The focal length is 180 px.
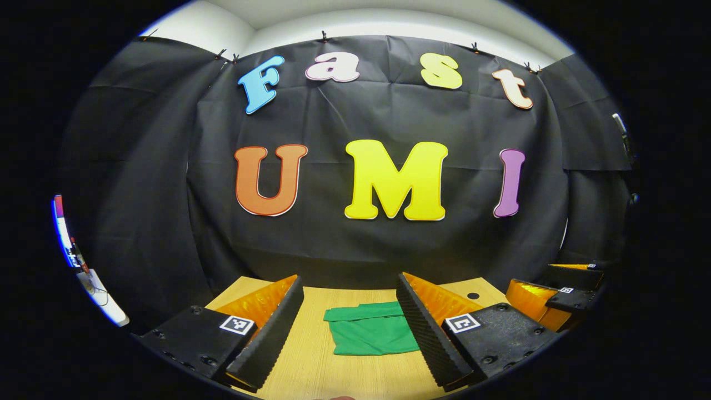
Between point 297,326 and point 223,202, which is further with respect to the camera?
point 223,202

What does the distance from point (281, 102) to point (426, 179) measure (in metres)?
0.572

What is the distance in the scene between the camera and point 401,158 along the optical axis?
20.30 inches

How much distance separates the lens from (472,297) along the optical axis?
48.4cm

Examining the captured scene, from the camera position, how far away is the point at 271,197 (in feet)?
1.788

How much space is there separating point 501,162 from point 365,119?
529 mm

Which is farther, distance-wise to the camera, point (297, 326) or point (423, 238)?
point (423, 238)

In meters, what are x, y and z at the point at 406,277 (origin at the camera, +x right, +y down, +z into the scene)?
(0.043, 0.070, 0.129)

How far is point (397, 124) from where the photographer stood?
494 mm

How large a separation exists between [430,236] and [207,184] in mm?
857

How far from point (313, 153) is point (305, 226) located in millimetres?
261

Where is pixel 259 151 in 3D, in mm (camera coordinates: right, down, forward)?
(-319, -194, 513)

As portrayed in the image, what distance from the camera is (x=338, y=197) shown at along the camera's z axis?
1.750ft

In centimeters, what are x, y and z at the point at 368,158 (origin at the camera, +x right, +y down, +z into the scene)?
(4.2, -14.6, 50.8)

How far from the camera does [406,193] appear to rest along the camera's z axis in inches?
20.89

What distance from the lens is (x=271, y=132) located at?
0.506m

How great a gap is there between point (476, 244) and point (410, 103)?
626mm

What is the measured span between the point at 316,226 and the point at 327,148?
27.6 cm

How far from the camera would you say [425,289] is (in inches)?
4.19

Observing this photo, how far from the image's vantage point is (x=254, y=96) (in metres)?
0.479
